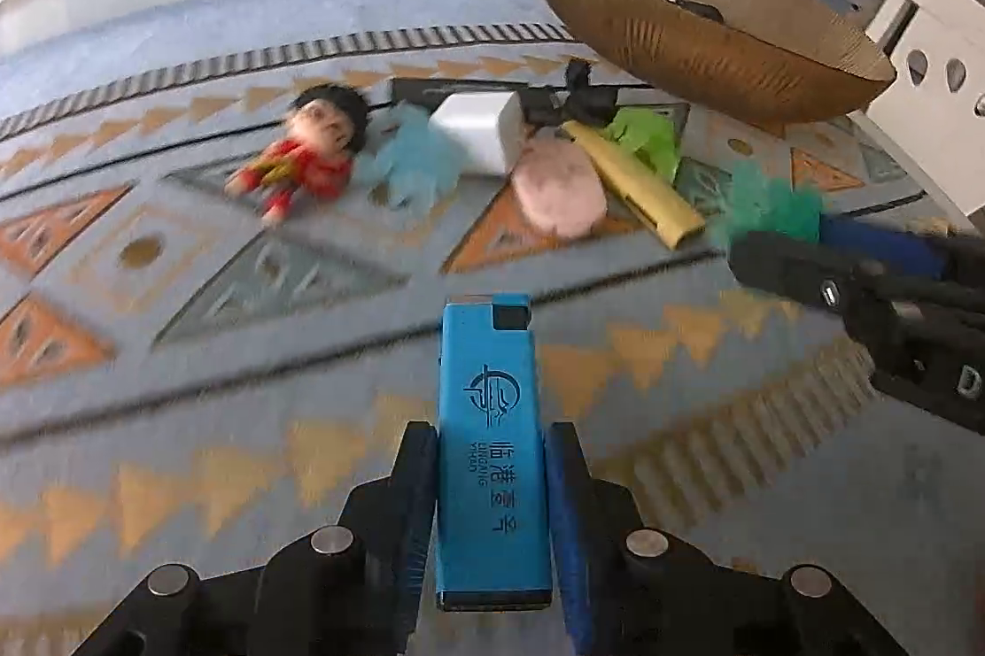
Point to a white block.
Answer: (478, 130)
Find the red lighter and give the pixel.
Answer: No red lighter in view, so I can't say.
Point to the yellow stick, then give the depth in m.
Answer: (640, 190), 0.212 meters
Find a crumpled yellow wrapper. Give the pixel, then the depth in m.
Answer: I can't tell, because I don't see any crumpled yellow wrapper.
